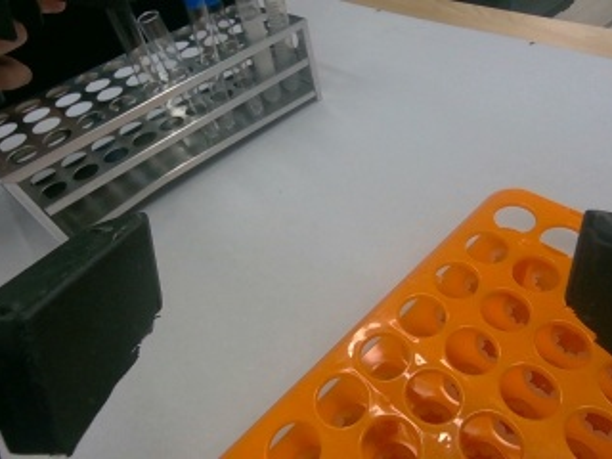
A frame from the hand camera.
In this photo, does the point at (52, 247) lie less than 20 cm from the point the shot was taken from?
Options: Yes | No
No
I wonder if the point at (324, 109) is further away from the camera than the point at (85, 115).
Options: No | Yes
Yes
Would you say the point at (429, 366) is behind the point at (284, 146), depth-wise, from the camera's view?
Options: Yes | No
No
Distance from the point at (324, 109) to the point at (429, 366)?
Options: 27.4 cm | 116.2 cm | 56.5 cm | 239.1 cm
27.4 cm
